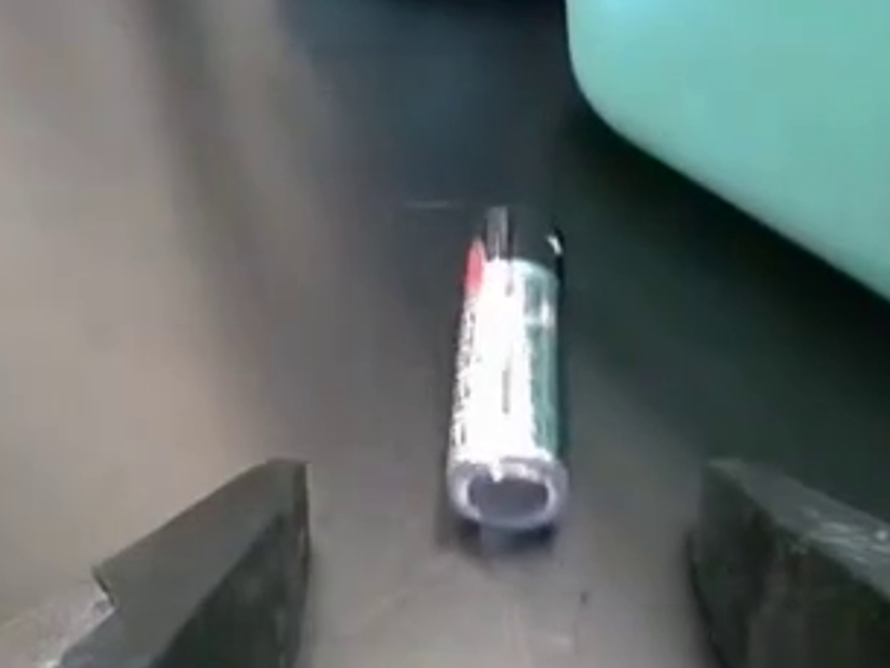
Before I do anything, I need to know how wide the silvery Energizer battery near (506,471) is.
Approximately 1.1 cm.

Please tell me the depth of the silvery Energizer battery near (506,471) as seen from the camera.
Approximately 9.3 cm.

